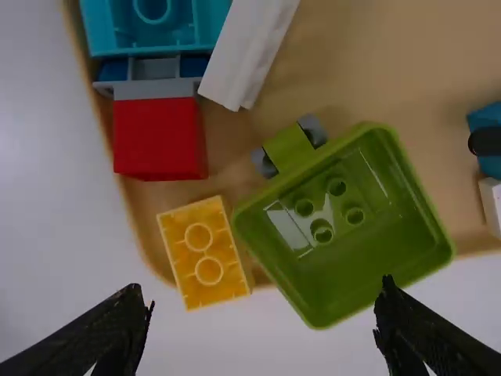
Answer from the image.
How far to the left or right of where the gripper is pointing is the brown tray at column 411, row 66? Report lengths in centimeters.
6.9cm to the right.
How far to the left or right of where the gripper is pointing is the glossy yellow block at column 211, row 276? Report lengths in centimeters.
2.1cm to the left.
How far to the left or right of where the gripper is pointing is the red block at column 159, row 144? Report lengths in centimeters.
3.9cm to the left.
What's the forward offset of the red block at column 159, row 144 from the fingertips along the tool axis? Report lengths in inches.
1.8in.
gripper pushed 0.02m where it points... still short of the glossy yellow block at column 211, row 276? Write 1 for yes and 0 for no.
1
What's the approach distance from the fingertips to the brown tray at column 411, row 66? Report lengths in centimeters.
7.8cm.
